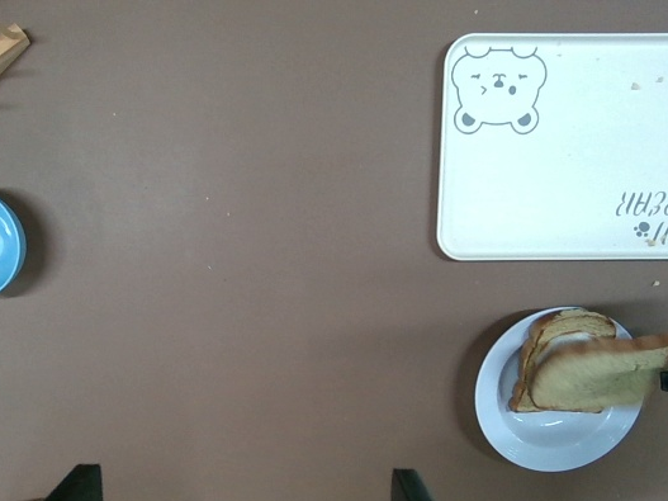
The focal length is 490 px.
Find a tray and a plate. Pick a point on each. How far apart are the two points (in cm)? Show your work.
Tray: at (560, 123), depth ≈ 60.1 cm
Plate: at (538, 440), depth ≈ 64.9 cm
Offset in the image plane ≈ 40.4 cm
Depth offset = 64.9 − 60.1 = 4.8 cm
Distance = √(offset in the image plane² + depth offset²) = √(40.4² + 4.8²) = 40.7 cm
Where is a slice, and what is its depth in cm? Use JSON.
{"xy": [595, 374], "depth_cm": 57.4}
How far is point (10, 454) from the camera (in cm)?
66.1
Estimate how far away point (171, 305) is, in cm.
63.2
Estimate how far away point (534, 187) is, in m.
0.614
